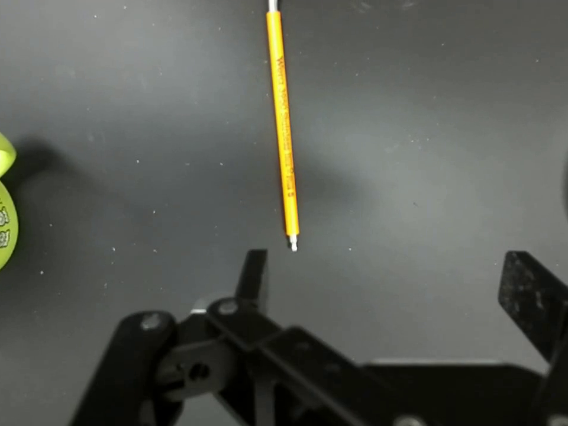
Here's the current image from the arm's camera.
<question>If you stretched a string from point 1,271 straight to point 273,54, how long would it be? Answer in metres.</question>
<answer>0.209 metres</answer>
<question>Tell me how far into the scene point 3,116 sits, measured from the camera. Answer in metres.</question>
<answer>0.255 metres</answer>
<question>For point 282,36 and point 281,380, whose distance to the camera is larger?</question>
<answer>point 282,36</answer>
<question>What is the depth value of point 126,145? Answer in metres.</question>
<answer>0.263 metres</answer>
